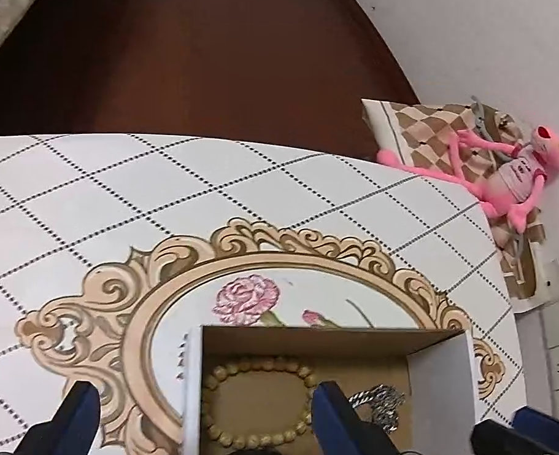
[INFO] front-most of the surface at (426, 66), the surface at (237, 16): the surface at (426, 66)
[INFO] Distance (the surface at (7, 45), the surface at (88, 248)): 50 in
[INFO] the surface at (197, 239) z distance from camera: 11 in
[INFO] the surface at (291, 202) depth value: 13 in
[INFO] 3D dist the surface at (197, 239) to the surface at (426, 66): 46 in
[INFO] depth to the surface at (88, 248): 10 in
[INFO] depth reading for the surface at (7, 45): 38 in
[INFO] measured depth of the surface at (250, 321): 10 in
